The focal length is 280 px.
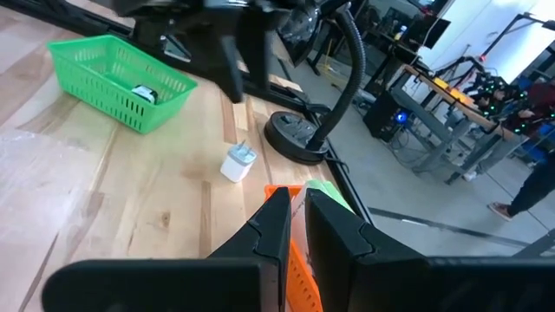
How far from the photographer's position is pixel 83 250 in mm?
231

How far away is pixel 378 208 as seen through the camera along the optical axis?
83.92 inches

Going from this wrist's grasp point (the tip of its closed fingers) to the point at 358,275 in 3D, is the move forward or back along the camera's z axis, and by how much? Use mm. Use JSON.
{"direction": "back", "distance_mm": 54}

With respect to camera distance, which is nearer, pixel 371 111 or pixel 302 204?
pixel 302 204

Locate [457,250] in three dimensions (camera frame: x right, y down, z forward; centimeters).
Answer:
(141.7, 74.9, 218.1)

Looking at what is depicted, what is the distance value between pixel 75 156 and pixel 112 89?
0.289ft

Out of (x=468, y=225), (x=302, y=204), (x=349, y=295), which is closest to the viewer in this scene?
(x=349, y=295)

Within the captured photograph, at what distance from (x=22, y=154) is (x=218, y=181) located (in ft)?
0.651

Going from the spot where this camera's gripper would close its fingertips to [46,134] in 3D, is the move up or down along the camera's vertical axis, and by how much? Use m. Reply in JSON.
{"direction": "up", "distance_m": 0.039}

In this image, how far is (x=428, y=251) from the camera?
1989 millimetres

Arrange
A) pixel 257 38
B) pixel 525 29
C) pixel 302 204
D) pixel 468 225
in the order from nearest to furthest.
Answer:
pixel 257 38 < pixel 302 204 < pixel 468 225 < pixel 525 29

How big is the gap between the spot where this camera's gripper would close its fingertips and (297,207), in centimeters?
20.7

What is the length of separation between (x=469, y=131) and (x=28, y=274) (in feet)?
11.973

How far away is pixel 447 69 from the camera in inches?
130.08

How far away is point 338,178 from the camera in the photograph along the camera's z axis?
503mm

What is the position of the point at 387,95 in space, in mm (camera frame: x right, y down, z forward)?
(1288, -680, 3260)

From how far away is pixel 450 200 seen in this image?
2.857 m

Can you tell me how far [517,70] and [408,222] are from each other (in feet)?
9.252

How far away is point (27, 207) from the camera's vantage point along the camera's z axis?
236 mm

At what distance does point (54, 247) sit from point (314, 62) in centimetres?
420.3

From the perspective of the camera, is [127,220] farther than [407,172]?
No

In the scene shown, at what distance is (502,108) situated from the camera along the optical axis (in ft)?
9.050

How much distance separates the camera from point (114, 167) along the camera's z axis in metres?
0.308

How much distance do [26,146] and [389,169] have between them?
2855 mm

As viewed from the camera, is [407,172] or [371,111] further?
[371,111]

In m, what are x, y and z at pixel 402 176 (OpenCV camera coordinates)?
(1.255, 0.218, 2.785)

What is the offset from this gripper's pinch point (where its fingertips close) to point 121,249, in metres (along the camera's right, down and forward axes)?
(-0.146, 0.065, 0.136)
